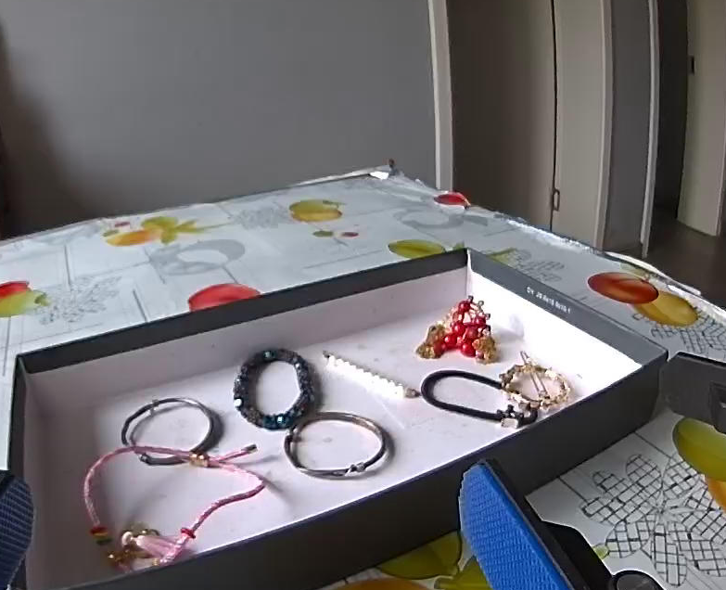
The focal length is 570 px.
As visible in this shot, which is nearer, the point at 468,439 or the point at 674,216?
the point at 468,439

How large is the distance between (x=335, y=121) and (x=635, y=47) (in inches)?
59.01

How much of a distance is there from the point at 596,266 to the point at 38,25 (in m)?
1.328

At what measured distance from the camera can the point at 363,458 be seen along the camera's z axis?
0.251 metres

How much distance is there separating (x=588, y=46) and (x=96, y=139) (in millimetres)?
1917

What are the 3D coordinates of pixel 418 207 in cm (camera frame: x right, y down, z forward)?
(6.3, -9.6, 62.7)

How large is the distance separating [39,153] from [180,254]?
100.7 centimetres

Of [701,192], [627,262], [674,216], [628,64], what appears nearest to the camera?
[627,262]

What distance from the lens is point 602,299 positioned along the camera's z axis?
0.408 metres

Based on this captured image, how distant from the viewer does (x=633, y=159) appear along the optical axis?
2.322 meters

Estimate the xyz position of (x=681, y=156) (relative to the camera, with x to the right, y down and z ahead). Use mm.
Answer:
(1951, -825, 2995)

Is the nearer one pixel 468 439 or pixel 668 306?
pixel 468 439

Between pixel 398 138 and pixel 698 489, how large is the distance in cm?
159.9

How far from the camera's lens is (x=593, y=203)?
92.03 inches

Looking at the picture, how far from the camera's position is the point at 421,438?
0.866ft

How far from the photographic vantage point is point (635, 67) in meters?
2.148

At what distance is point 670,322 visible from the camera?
37.0 cm

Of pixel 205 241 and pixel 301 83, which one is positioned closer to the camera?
pixel 205 241

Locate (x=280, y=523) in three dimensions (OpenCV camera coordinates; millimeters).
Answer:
(-31, 91, 213)

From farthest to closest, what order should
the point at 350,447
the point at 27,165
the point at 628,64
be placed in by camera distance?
the point at 628,64 → the point at 27,165 → the point at 350,447

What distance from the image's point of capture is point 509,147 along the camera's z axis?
2436 mm

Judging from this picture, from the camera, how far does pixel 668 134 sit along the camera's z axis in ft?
9.388

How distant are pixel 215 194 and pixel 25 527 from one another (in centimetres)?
148.4
